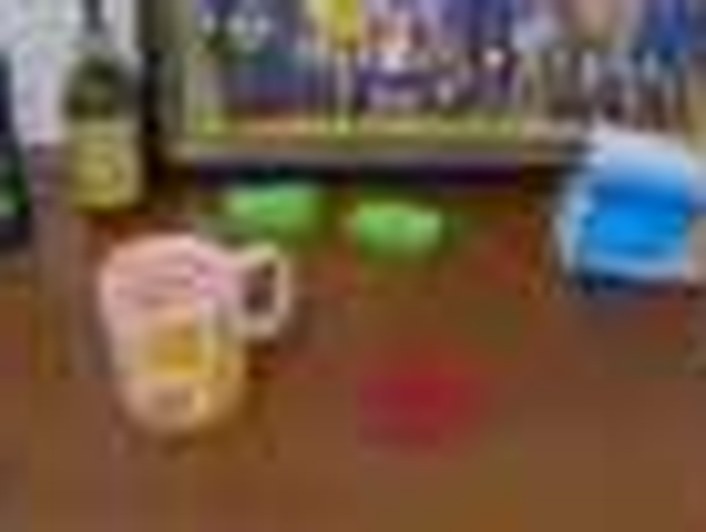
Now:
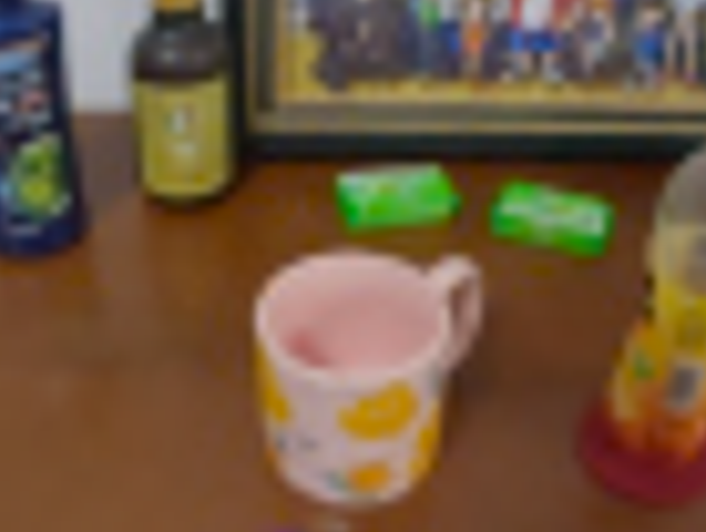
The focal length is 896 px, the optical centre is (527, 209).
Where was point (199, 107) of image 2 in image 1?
[114, 135]
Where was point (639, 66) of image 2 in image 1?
[490, 100]
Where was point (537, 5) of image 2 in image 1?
[394, 50]
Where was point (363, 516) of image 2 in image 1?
[178, 435]
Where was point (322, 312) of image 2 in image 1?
[163, 280]
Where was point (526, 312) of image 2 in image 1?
[355, 299]
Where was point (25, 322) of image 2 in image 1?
out of view
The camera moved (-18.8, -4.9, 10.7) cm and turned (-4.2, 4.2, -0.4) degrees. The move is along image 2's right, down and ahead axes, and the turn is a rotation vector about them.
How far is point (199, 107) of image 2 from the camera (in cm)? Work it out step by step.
In image 1: (114, 135)
Lens distortion: too large to triangulate
Depth by eye: about 57.4 cm
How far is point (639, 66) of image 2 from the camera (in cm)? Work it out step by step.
In image 1: (490, 100)
Lens distortion: small
Without the rotation = (490, 100) rotated by (4.2, -4.2, 0.4) degrees = (424, 31)
Disparity in x = 424 - 639 = -215 px
Pixels from centre = 424 - 527 = -103 px
Depth = (focal length * move right - pixels from centre * move ahead) / disparity = (896 * (-18.8) - (-103) * 10.7) / (-215) = (-16844.8 - (-1102.1)) / (-215) = -15742.7 / (-215) = 73.2 cm
